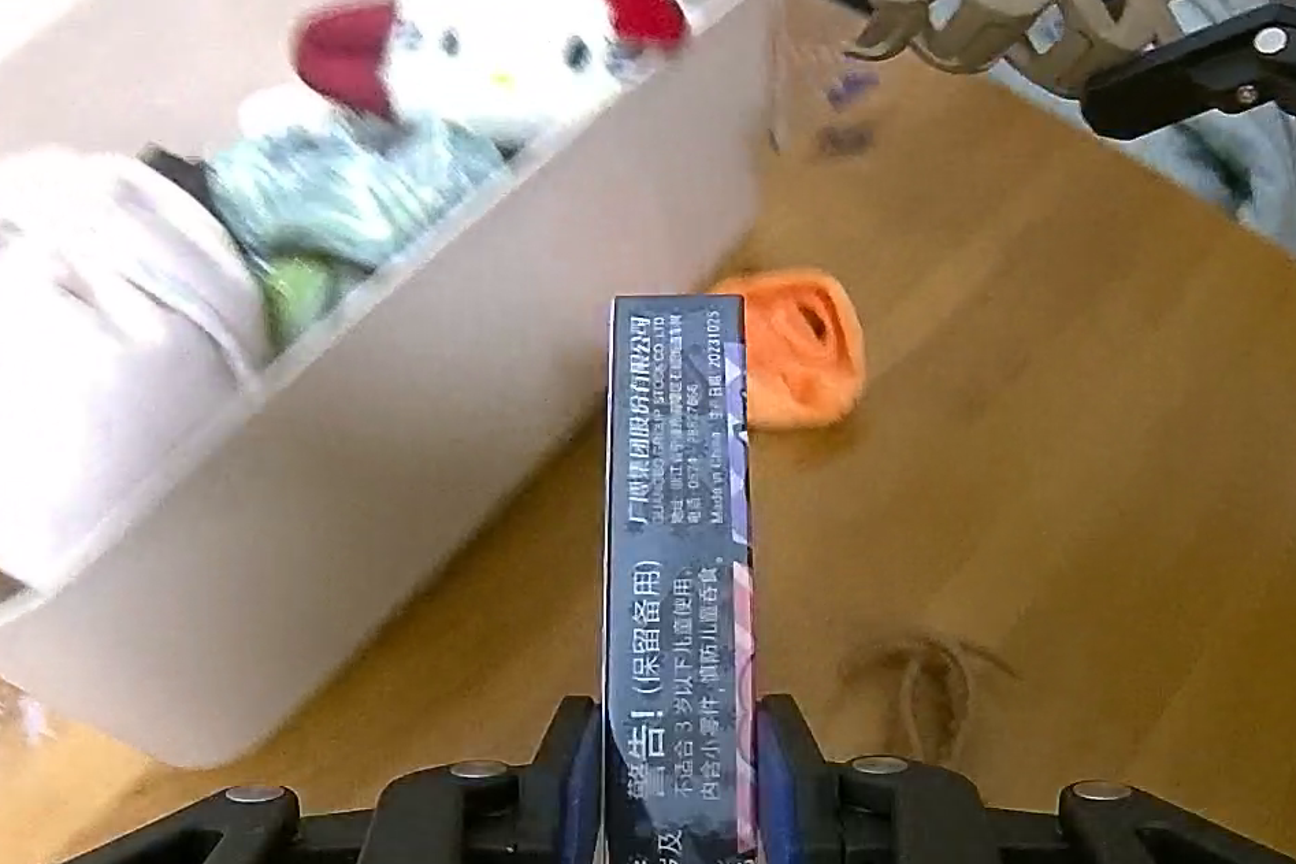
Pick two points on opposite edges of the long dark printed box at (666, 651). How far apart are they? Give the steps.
Actual size ~ 2.0 cm
Opposite edges: (602, 651), (753, 651)
Size in pixels = 753 - 602 = 151 px
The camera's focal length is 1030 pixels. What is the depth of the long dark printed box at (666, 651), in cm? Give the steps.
Distance = focal length * actual size / size in pixels = 1030 * 2.0 / 151 = 13.6 cm
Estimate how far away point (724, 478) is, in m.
0.148
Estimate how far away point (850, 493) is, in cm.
33.0
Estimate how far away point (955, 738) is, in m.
0.282
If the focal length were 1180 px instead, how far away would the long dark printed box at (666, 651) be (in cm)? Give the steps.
Distance = focal length * actual size / size in pixels = 1180 * 2.0 / 151 = 15.6 cm
